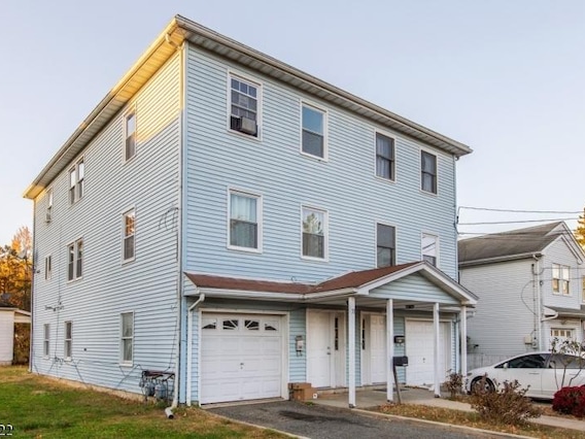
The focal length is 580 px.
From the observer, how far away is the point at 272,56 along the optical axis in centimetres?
1509

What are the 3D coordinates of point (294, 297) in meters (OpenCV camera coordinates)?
(0.04, 1.92, 14.31)

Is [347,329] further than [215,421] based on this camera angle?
Yes

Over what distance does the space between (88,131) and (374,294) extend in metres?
11.0

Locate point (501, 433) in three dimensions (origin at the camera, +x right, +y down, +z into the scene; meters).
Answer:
(3.69, 3.78, 10.28)

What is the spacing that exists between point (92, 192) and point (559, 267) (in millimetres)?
21817

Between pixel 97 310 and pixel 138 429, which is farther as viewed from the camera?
pixel 97 310

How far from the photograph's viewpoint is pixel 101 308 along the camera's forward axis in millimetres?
17626

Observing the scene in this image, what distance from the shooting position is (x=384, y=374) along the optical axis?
58.3 feet

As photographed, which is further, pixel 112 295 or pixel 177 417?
pixel 112 295

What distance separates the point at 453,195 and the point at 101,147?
1254 cm

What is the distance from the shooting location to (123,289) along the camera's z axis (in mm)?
16247

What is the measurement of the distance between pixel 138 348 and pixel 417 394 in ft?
25.1

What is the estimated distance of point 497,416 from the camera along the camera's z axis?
444 inches

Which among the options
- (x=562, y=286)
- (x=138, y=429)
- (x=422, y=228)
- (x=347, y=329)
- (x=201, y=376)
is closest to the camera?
(x=138, y=429)

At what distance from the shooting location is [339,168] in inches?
680

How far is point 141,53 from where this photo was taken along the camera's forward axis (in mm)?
14803

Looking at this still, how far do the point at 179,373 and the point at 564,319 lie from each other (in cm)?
2166

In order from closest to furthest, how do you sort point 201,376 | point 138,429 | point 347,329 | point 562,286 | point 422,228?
point 138,429 < point 201,376 < point 347,329 < point 422,228 < point 562,286

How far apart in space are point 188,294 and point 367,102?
8.56 m

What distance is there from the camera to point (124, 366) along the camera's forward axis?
15.6 meters

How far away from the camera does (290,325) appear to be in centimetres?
1508

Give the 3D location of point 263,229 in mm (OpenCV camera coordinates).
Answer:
(-755, 252, 14876)
